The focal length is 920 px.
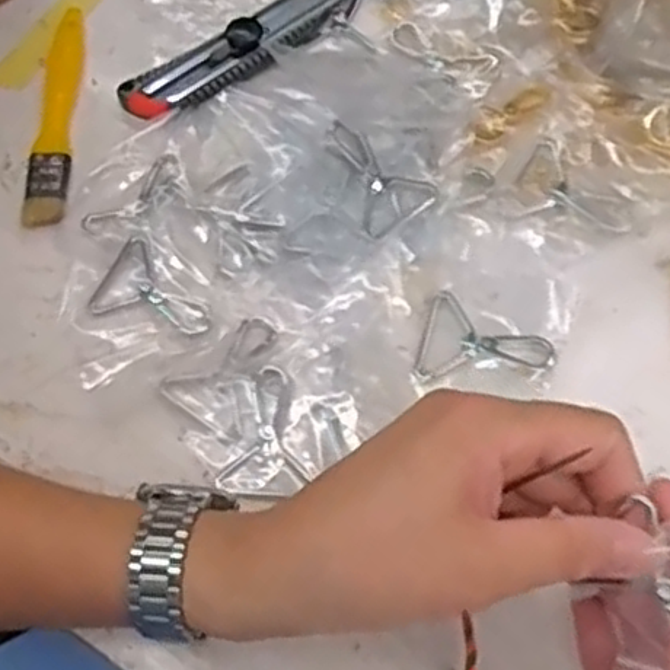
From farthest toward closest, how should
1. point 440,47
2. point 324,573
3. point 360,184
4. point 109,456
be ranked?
point 440,47, point 360,184, point 109,456, point 324,573

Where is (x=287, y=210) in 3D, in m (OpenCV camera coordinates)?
(-0.025, -0.065, 0.474)

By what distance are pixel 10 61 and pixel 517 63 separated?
296 millimetres

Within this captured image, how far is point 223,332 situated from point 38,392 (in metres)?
0.097

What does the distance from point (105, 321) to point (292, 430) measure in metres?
0.113

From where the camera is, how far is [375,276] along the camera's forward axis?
46.8 centimetres

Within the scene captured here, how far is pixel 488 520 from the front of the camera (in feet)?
1.082

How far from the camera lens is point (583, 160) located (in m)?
0.486

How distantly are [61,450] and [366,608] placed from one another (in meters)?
0.185

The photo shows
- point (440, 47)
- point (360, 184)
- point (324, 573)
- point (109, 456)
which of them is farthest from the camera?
point (440, 47)

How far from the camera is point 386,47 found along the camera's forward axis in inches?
21.09

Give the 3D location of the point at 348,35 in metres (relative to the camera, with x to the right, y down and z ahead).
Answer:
(0.008, -0.177, 0.540)

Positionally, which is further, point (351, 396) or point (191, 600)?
point (351, 396)

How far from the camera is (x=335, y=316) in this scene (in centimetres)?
46.2

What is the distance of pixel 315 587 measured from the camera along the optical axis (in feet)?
1.056

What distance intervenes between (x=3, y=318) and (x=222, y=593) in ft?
0.694

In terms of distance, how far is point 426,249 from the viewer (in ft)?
1.567

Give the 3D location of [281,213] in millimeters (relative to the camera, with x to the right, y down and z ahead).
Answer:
(-28, -63, 472)

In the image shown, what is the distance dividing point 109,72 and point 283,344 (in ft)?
0.685

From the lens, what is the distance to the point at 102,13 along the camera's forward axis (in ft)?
1.801

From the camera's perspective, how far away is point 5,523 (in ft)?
1.159

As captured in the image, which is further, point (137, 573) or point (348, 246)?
point (348, 246)

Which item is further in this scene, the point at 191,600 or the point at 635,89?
the point at 635,89
